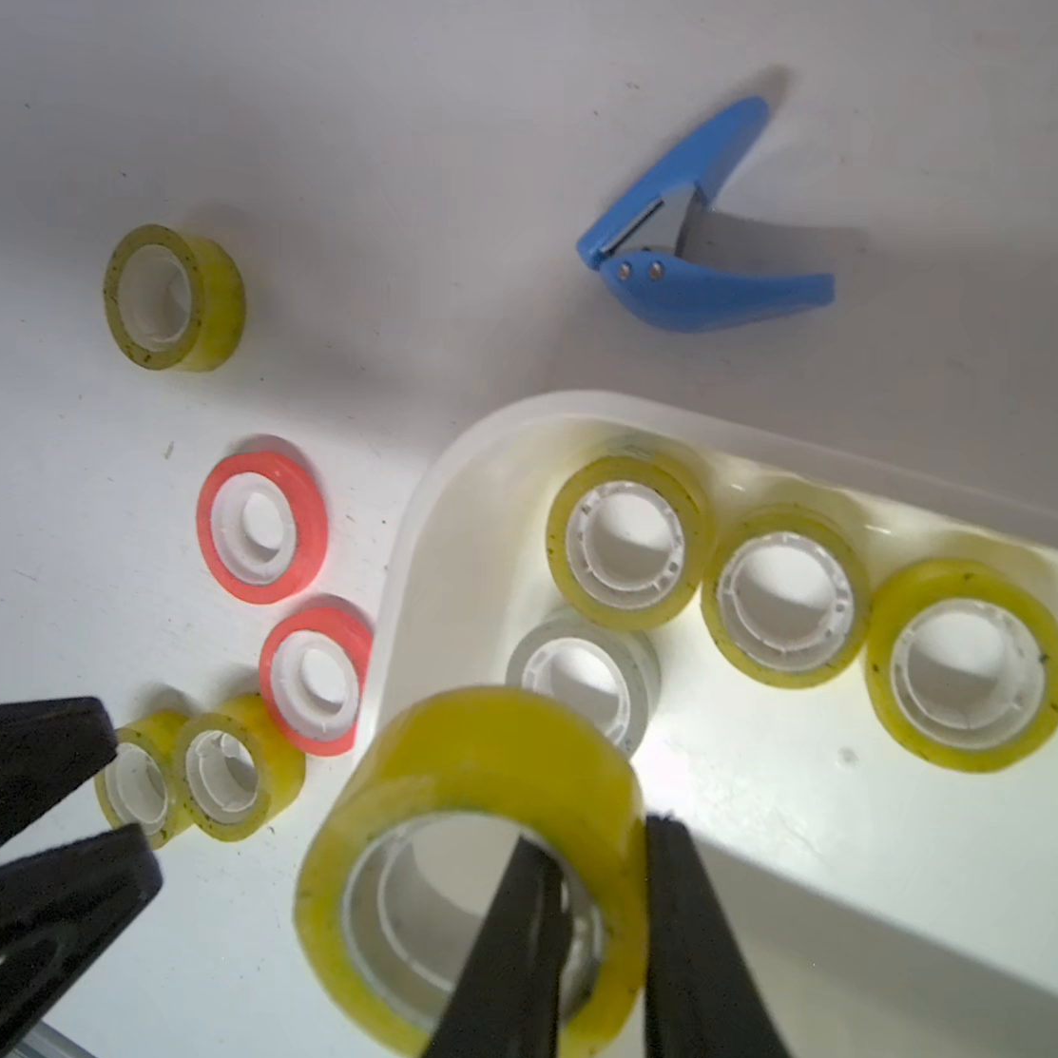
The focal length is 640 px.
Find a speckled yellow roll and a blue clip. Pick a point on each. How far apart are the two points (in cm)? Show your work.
Speckled yellow roll: at (172, 277), depth ≈ 24.0 cm
Blue clip: at (685, 297), depth ≈ 17.2 cm
Difference in the image plane ≈ 18.5 cm
Depth difference = 24.0 − 17.2 = 6.8 cm
Total distance = √(difference in the image plane² + depth difference²) = √(18.5² + 6.8²) = 19.7 cm
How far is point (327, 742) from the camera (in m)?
0.244
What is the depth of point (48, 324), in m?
0.270
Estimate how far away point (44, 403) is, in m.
0.275
